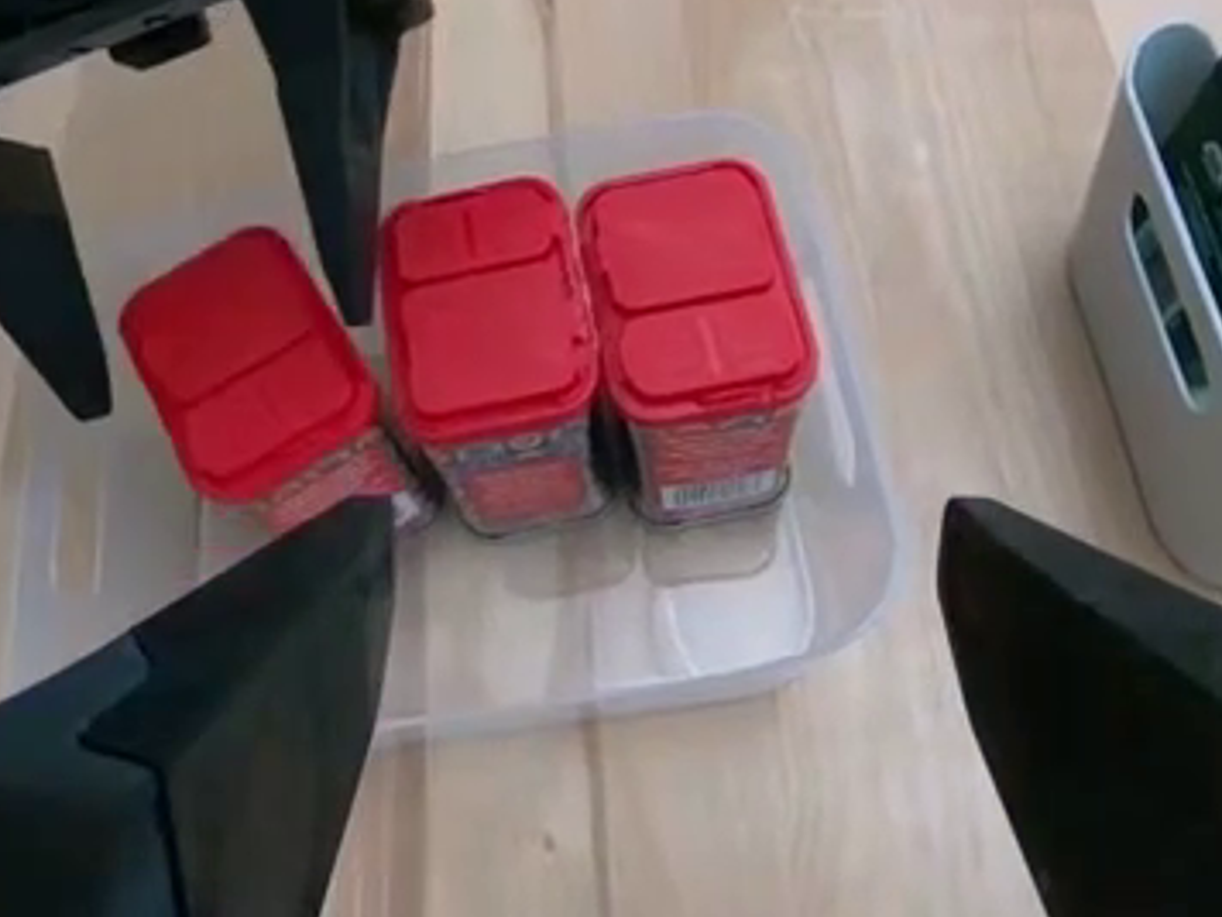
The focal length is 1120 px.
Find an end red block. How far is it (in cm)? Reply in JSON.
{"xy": [266, 376], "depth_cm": 25.8}
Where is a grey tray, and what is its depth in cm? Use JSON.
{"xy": [1175, 458], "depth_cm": 28.1}
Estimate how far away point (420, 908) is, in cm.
28.5
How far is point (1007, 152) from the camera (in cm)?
36.4
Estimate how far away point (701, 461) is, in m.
0.27
